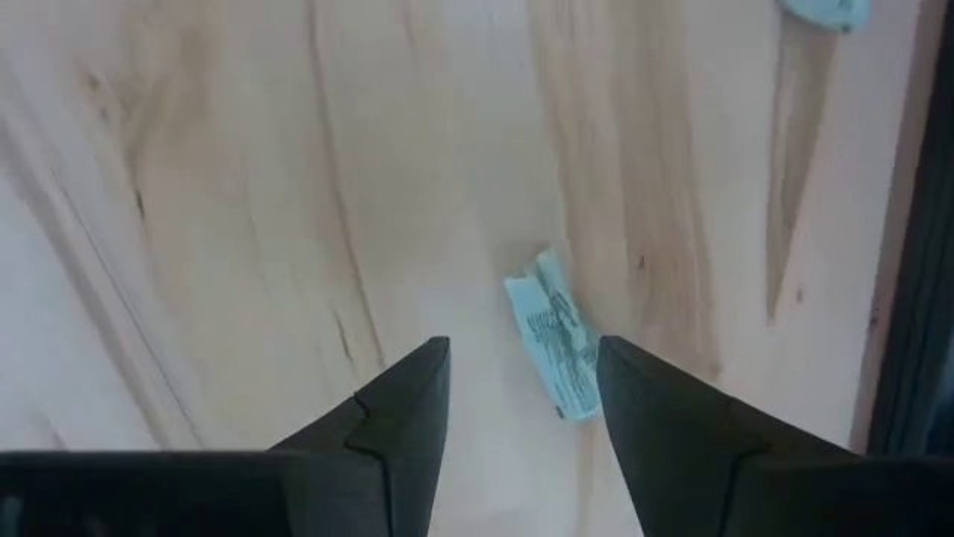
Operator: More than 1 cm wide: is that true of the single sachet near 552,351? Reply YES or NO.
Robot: YES.
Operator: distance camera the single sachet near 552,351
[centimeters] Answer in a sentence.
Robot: The distance between the lens and the single sachet near 552,351 is 14.4 cm.
